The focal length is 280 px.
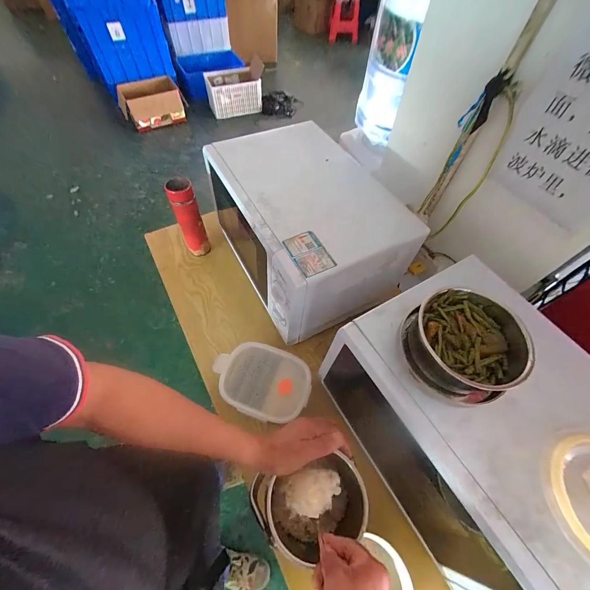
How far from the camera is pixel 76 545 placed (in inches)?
8.33

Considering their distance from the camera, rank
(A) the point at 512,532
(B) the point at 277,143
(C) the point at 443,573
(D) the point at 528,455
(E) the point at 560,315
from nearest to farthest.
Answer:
(A) the point at 512,532 < (D) the point at 528,455 < (C) the point at 443,573 < (E) the point at 560,315 < (B) the point at 277,143

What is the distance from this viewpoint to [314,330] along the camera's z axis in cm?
67.6

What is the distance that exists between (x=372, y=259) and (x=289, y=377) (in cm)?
30.0

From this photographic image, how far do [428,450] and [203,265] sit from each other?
29.78 inches

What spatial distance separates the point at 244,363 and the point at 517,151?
2.280 ft

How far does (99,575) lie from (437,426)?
1.255 ft

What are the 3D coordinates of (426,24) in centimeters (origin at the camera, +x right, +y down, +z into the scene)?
(28.3, -58.1, 60.3)

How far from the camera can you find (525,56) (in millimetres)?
472

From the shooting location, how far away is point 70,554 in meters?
0.205

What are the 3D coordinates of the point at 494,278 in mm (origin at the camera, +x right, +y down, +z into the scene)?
(363, -30, 511)

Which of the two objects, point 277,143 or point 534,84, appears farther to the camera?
point 277,143

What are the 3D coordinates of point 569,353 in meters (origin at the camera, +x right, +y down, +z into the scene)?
(0.434, 0.093, 0.443)

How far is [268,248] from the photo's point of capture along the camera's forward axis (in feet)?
1.756

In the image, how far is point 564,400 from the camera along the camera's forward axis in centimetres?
40.9

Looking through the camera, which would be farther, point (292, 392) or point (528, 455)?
point (292, 392)

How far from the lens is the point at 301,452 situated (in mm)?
383

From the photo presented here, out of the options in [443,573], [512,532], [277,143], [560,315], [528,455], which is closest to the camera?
[512,532]

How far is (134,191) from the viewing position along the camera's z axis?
236.0 centimetres

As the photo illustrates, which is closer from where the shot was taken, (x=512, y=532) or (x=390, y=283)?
(x=512, y=532)

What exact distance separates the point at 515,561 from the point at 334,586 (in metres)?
0.201

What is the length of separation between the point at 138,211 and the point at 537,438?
101.62 inches

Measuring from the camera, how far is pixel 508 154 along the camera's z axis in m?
0.552
